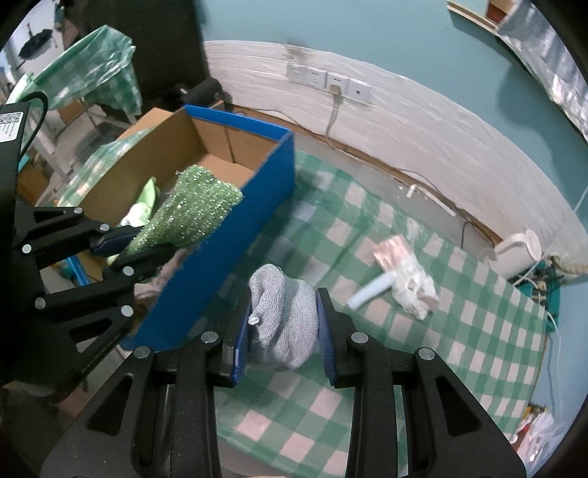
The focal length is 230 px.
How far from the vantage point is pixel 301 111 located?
864 millimetres

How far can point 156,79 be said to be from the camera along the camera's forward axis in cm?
69.5

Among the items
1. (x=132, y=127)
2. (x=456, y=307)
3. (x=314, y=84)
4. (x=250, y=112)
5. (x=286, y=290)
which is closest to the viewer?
(x=286, y=290)

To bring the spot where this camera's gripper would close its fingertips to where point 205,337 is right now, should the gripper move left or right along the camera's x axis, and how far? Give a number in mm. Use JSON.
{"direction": "left", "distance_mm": 31}

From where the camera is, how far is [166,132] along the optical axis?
12.54 inches

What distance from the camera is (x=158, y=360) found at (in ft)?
0.218

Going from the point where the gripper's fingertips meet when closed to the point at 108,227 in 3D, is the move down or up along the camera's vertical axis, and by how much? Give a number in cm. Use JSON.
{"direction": "up", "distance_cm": 4.4}

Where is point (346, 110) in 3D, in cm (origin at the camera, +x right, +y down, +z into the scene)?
(23.2, -48.0, 73.7)

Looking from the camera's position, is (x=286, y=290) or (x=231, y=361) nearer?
(x=231, y=361)

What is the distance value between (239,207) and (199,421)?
0.670ft

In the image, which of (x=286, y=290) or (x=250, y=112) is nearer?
(x=286, y=290)

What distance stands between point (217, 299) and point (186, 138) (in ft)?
0.964

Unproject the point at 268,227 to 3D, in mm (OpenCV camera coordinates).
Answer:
(-23, -16, 324)

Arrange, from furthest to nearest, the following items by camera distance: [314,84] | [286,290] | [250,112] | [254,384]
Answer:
[250,112], [314,84], [254,384], [286,290]

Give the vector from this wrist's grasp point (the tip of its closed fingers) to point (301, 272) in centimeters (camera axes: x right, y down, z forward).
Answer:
(2.0, 0.6, 15.1)

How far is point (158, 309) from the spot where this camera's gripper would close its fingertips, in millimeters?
122

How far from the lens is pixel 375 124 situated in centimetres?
71.3

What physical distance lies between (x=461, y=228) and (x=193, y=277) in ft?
3.151

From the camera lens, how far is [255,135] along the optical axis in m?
0.298

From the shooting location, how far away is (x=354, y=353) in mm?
73

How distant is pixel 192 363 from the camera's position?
0.062 m

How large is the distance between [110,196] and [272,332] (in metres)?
0.342

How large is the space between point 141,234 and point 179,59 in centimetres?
107.2

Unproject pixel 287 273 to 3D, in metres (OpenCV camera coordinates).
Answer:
(0.003, 0.043, 0.278)

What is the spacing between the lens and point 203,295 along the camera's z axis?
24.6cm

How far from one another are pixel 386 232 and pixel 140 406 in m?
0.333

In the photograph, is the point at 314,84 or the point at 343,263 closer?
the point at 343,263
